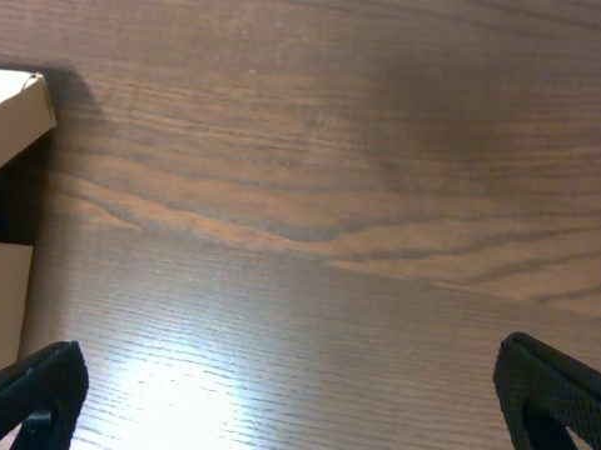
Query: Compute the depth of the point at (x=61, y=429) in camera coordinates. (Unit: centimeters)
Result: Looks like 8.3 cm.
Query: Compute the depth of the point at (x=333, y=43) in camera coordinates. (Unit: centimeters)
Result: Looks like 30.4 cm.
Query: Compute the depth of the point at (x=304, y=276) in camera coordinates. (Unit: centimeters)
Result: Looks like 29.2 cm.
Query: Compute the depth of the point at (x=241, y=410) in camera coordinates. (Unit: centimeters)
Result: Looks like 28.8 cm.
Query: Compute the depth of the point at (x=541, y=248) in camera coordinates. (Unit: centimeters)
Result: Looks like 28.5 cm.
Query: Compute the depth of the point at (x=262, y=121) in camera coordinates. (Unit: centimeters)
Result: Looks like 30.3 cm.
